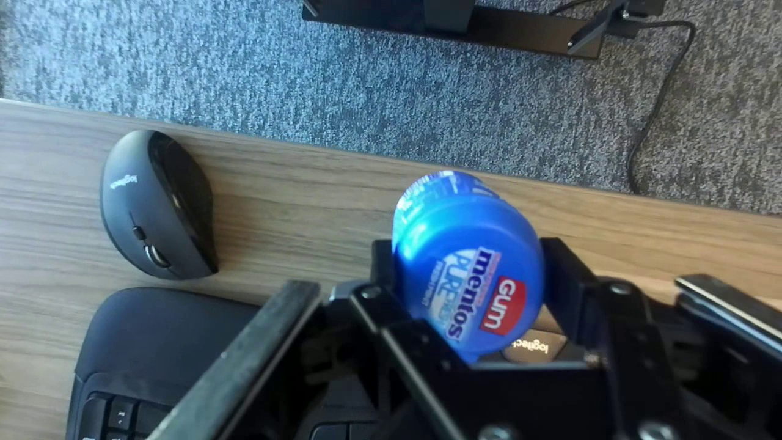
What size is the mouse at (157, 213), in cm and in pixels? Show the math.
Physical size ≈ 9.9 cm
Endpoints: (151, 130), (162, 278)
Size in the image = sqrt((162 - 151)^2 + (278 - 130)^2) = 148 px
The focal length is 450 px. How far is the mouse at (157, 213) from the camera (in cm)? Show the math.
Depth = focal length * physical size / size in the image = 450 * 9.9 / 148 = 30.1 cm
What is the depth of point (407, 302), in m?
0.151
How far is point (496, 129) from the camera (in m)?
1.000
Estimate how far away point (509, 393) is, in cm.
8.6
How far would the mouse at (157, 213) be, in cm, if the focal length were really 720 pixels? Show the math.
Depth = focal length * physical size / size in the image = 720 * 9.9 / 148 = 48.2 cm
